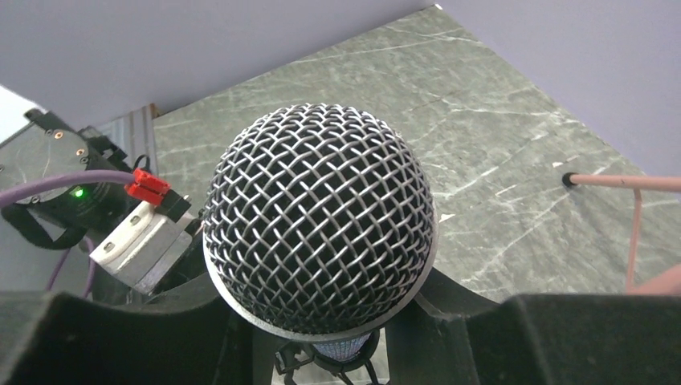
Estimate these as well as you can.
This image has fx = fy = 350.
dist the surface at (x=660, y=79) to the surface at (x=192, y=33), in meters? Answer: 0.780 meters
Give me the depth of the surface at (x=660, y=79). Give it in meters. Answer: 0.443 meters
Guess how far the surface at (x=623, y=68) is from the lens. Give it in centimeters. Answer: 47.9 centimeters
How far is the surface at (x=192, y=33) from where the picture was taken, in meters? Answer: 0.699 meters
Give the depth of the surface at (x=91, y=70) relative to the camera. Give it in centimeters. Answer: 67.4 centimeters
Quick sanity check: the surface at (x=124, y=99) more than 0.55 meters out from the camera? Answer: Yes
